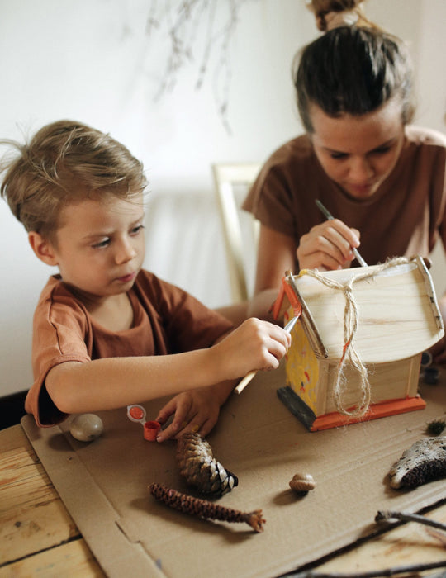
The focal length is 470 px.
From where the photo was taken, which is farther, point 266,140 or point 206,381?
point 266,140

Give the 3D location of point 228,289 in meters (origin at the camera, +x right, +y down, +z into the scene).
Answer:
(0.02, 0.00, 1.72)

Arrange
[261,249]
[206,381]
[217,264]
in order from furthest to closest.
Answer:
1. [217,264]
2. [261,249]
3. [206,381]

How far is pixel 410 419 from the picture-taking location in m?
0.69

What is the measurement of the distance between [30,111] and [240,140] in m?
0.70

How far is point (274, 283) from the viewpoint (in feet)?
3.37

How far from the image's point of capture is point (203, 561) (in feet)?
1.49

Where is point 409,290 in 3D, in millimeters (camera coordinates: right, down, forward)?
(269, 2, 672)

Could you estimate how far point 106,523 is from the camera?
51 centimetres

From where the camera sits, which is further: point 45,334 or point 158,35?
point 158,35

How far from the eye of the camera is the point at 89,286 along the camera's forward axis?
0.76 metres

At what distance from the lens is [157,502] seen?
0.54m

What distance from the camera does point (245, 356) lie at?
572 millimetres

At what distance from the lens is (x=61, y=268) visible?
2.56 ft

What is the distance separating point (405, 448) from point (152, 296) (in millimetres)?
538

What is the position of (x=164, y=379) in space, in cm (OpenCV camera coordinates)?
(-7, 12, 60)

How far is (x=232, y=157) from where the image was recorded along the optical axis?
159cm

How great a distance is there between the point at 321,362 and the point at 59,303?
0.42m

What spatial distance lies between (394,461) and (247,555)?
24 cm

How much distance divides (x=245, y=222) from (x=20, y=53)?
2.90 feet

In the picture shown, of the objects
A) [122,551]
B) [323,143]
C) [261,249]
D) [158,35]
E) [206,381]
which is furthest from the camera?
[158,35]

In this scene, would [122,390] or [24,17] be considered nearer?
[122,390]

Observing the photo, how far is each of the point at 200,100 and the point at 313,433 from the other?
3.80ft
